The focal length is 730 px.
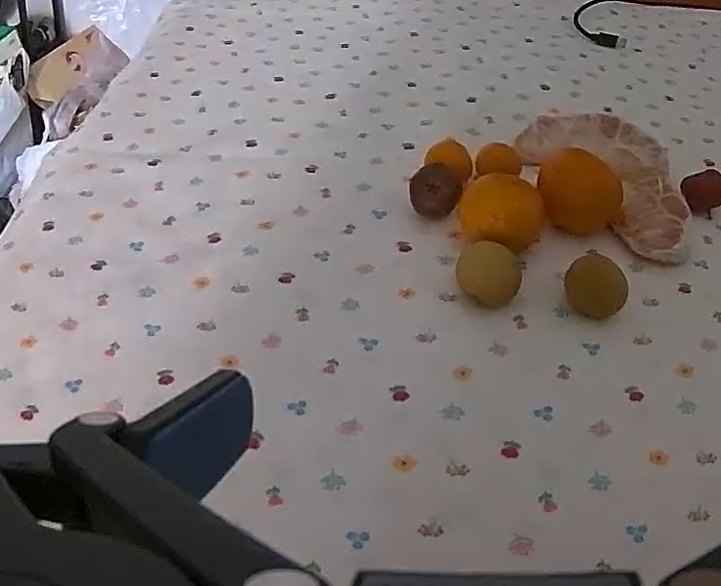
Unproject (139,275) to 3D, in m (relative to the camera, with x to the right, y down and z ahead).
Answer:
(-0.101, -0.006, 0.321)

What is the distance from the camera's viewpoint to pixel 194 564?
0.07 metres

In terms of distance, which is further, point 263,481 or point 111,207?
point 111,207

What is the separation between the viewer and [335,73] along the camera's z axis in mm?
483

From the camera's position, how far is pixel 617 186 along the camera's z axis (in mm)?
333

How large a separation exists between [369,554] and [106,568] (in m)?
0.17

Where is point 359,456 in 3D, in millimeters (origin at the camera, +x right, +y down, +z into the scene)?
(-2, 57, 251)

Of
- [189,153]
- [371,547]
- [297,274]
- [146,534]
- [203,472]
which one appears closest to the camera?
[146,534]

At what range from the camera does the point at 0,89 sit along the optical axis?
4.857ft

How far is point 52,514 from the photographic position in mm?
95

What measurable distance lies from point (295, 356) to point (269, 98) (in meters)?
0.23

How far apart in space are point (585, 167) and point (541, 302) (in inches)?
2.90

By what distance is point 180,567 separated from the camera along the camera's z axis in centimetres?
7.2

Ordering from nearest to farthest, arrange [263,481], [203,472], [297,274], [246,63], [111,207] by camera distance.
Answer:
1. [203,472]
2. [263,481]
3. [297,274]
4. [111,207]
5. [246,63]

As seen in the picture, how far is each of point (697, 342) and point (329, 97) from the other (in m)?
0.28

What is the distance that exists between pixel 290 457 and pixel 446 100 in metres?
0.28

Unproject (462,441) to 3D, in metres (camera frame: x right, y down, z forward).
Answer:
(0.035, 0.053, 0.254)

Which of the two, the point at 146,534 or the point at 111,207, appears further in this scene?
the point at 111,207

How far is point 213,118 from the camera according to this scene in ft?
1.42

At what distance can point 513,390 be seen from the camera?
0.27m

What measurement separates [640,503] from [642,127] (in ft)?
0.92

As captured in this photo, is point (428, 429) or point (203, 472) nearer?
point (203, 472)

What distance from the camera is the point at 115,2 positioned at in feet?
5.17
